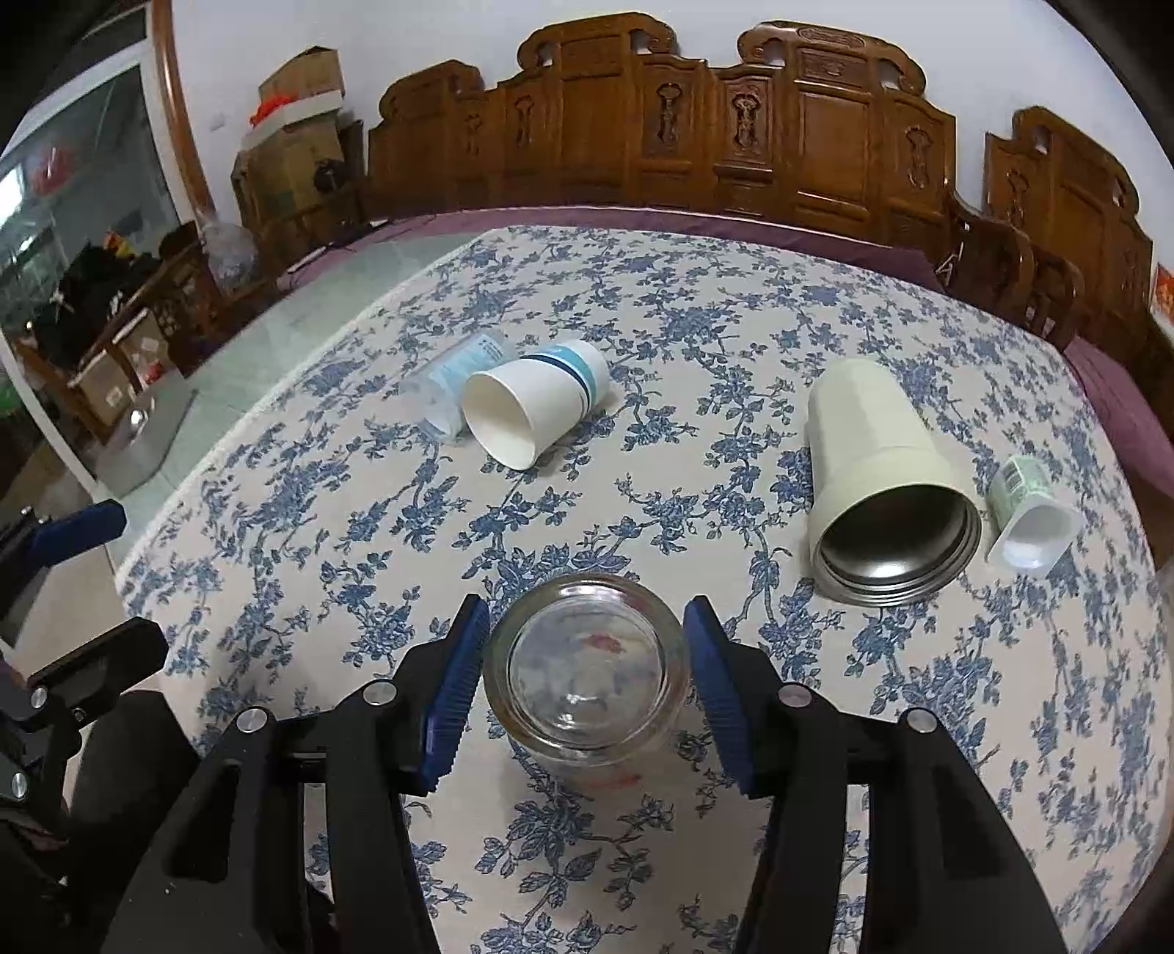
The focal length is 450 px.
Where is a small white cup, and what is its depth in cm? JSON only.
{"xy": [519, 405], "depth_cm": 26.1}
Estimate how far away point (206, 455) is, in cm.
37.8
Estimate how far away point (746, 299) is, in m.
0.434
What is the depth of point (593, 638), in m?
0.111
